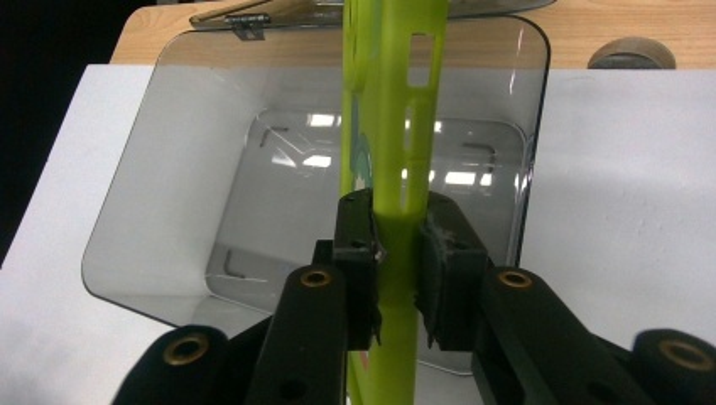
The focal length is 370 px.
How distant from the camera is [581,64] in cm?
25.5

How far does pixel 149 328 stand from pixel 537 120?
1.068ft

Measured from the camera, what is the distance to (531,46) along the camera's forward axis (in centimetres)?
16.2

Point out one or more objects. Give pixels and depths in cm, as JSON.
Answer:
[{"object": "bin", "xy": [169, 194], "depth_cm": 25.7}, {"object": "green phone case", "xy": [390, 161], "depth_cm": 8.5}]

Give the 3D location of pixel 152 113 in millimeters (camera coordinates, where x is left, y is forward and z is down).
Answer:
(132, 236, -57)

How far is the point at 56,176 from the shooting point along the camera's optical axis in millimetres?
407

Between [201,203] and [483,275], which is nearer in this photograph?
[483,275]

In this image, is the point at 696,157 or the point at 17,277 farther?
the point at 17,277

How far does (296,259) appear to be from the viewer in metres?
0.274

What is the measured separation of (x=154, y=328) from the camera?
30.5 centimetres

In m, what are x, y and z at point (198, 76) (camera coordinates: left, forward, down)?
(0.114, 0.261, -0.089)

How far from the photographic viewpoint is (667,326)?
7.45 inches

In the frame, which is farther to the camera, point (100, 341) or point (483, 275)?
point (100, 341)

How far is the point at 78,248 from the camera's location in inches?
14.28

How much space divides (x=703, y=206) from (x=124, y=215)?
33.5cm

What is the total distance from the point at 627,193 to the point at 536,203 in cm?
4.8

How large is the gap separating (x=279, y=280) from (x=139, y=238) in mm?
98

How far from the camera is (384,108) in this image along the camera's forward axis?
8.2cm
